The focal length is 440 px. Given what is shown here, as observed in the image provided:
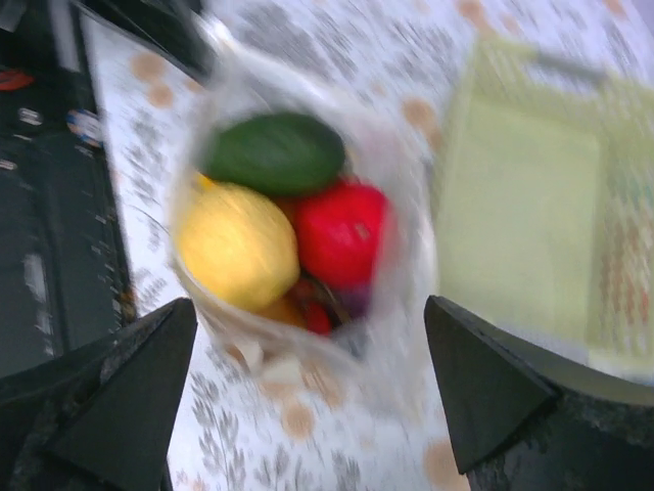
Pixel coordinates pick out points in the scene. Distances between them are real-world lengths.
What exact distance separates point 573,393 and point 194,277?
214 mm

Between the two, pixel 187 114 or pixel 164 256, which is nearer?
pixel 164 256

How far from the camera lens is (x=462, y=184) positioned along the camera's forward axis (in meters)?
0.484

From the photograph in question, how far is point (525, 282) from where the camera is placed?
1.515 feet

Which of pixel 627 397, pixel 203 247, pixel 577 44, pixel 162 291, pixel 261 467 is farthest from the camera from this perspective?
pixel 577 44

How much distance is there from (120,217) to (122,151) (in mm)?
71

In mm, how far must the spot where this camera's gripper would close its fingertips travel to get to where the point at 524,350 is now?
72

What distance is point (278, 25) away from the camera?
1.687 ft

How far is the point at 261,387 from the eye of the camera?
0.396 metres

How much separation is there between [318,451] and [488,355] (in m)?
0.334

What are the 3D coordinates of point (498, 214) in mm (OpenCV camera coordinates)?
(183, -33, 480)

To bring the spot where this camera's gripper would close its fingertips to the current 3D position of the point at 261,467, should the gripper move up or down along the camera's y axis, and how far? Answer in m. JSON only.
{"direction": "down", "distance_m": 0.172}

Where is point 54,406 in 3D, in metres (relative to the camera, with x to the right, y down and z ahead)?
(-0.043, 0.025, 0.067)

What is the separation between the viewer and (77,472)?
74 millimetres

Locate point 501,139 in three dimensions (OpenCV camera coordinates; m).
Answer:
(0.198, -0.120, 0.509)

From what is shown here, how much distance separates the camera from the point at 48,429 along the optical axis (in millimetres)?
66

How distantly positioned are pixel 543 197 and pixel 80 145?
1.617 feet

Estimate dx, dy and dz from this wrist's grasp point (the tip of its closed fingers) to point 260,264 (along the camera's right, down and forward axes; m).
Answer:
(-0.031, -0.009, 0.097)

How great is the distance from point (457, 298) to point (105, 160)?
1.244 ft

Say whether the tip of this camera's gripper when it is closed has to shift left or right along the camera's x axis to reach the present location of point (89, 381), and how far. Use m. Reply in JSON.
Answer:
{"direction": "left", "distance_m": 0.037}

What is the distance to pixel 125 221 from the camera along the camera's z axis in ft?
1.383

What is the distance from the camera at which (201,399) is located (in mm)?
385

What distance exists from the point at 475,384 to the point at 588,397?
39 millimetres

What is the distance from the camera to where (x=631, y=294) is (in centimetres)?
41.9

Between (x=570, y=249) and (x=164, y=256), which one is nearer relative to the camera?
(x=164, y=256)

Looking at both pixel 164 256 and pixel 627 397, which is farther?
pixel 164 256

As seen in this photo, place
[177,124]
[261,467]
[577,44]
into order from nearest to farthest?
1. [261,467]
2. [177,124]
3. [577,44]
